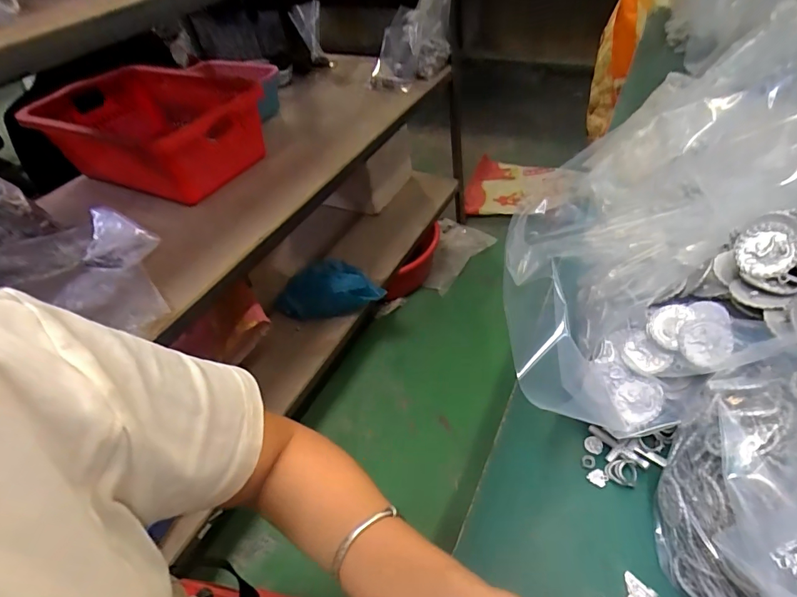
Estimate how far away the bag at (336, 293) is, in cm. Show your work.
Endpoints: (274, 309), (385, 290)
True span ~ 30.7 cm
Apparent span = sqrt((385 - 274)**2 + (309 - 290)**2) = 113 px
Focal length ~ 440 px
Distance = focal length * true span / apparent span = 440 * 30.7 / 113 = 119.5 cm
